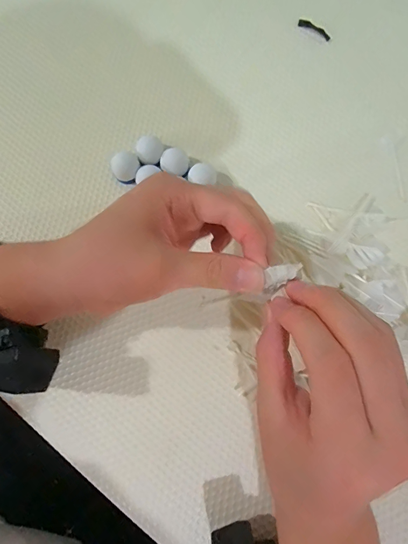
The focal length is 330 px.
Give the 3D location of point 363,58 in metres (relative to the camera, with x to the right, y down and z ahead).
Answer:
(0.162, -0.217, 0.341)

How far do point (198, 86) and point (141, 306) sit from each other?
22.8 centimetres

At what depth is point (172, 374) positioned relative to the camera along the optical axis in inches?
11.14

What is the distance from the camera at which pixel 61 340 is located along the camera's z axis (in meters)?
0.29

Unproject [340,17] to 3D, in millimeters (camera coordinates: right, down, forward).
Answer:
(142, -265, 348)

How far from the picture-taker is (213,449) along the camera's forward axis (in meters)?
0.27

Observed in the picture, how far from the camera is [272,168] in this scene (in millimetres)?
320

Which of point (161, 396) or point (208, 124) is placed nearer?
point (161, 396)

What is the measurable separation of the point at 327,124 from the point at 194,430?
1.011 ft

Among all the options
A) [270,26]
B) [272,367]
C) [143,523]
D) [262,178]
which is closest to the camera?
[272,367]

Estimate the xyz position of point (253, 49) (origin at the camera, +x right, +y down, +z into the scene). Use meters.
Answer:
(0.052, -0.230, 0.346)

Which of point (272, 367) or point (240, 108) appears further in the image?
point (240, 108)

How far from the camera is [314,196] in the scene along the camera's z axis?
0.32 metres

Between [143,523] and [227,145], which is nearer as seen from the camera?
[143,523]

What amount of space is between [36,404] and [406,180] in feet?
1.26

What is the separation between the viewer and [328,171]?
320 millimetres

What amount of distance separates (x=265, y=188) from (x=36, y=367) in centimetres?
24.0

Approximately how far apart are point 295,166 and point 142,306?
195 mm

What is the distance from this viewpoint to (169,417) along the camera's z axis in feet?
0.90

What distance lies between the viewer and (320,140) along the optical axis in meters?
0.33

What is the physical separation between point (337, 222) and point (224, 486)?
0.795 ft

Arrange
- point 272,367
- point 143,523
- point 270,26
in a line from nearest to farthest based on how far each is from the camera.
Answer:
point 272,367, point 143,523, point 270,26

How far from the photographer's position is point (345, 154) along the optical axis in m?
0.32
